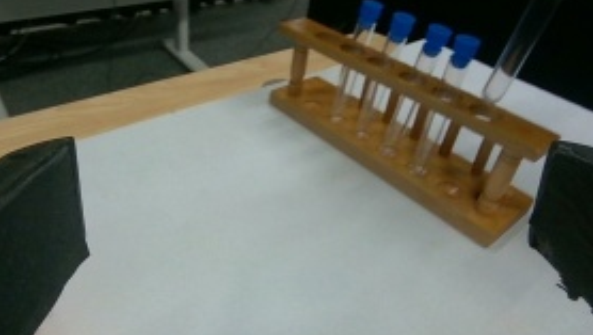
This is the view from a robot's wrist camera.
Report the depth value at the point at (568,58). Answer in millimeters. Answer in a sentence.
The estimated depth of the point at (568,58) from the camera is 1019 mm.
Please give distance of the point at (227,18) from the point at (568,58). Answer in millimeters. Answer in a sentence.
A straight line from the point at (227,18) to the point at (568,58) would be 1722 mm long.
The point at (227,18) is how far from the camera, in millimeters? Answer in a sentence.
In camera coordinates, the point at (227,18) has a depth of 2353 mm.
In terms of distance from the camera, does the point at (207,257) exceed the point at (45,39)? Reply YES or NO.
NO
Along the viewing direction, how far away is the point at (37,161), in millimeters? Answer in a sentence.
In camera coordinates, the point at (37,161) has a depth of 76 mm.
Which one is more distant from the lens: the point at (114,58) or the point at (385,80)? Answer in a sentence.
Of the point at (114,58) and the point at (385,80), the more remote from the camera is the point at (114,58).
